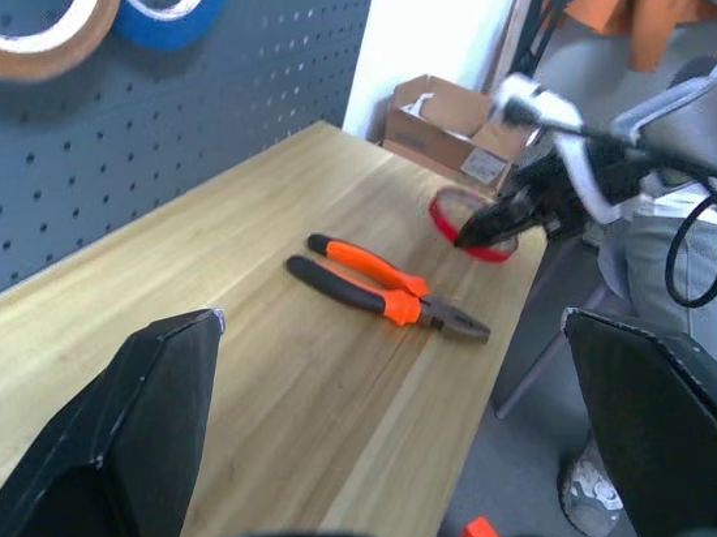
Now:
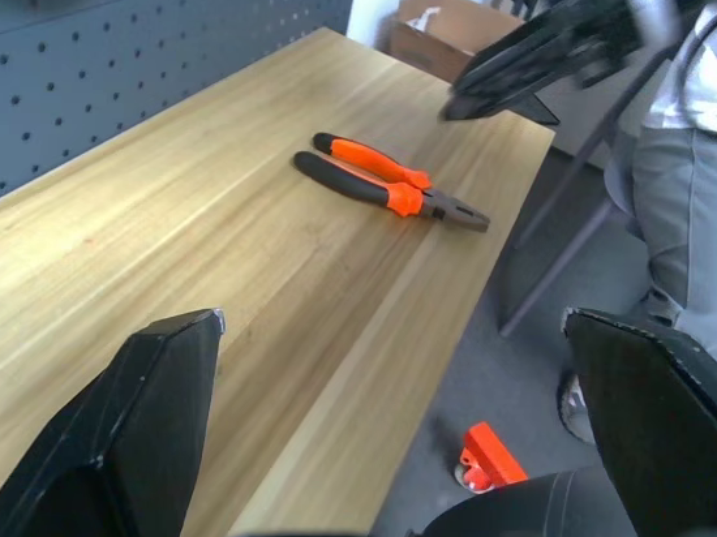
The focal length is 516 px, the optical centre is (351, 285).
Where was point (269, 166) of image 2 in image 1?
[261, 270]
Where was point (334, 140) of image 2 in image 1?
[329, 242]
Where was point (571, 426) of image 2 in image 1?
[574, 518]
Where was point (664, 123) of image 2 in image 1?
[655, 210]
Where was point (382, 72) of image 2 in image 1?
[378, 166]
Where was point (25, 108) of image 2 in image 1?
[8, 218]
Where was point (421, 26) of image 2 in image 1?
[415, 111]
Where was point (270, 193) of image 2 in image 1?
[261, 300]
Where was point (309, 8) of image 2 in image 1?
[307, 104]
